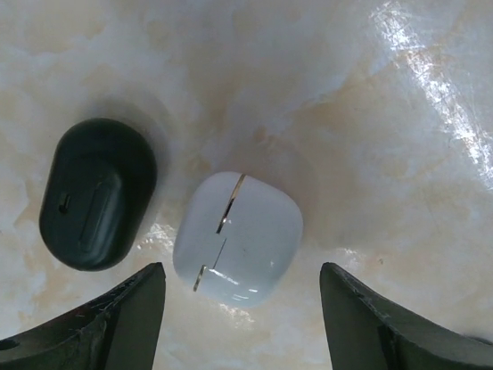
Fingertips: closer than 1.3 inches to the white oval charging case at <240, 229>?
yep
